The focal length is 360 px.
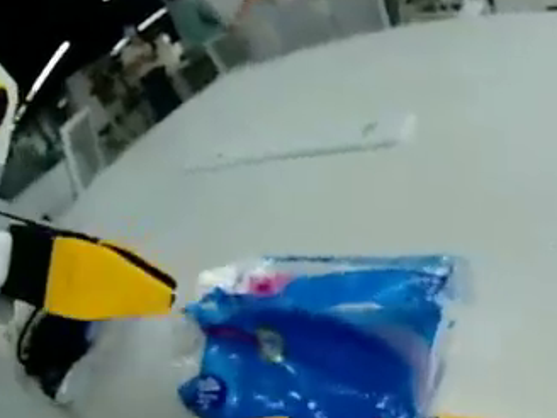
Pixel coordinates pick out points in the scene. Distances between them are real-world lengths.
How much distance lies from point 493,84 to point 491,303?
28.3cm

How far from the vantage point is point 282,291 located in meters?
0.174

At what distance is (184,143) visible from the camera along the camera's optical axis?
0.610 m

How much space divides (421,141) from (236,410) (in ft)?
0.783

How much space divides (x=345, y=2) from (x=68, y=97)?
4616 millimetres

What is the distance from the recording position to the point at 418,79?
39.8cm

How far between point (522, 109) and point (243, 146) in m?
0.313

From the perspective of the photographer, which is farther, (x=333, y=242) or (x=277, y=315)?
(x=333, y=242)

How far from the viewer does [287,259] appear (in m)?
0.225

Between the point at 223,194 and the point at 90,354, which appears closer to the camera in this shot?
the point at 90,354

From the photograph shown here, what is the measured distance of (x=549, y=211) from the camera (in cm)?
15.9

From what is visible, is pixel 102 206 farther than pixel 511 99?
Yes

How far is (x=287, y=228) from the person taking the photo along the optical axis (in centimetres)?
25.7

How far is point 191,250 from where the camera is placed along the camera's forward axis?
0.977 feet

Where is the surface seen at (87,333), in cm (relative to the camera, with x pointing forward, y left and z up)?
(25.8, 16.5, -9.5)

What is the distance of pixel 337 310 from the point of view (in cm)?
14.0

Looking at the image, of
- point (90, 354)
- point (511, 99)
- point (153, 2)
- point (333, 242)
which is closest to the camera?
point (333, 242)

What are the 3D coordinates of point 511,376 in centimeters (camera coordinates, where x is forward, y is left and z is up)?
(10.7, -9.0, -6.5)

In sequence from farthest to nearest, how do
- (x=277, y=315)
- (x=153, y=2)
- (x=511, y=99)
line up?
(x=153, y=2), (x=511, y=99), (x=277, y=315)

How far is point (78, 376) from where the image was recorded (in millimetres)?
230

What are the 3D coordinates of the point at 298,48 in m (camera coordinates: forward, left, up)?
(1.010, -0.039, 0.485)

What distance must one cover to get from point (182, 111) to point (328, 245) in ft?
2.659

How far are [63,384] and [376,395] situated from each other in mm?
233
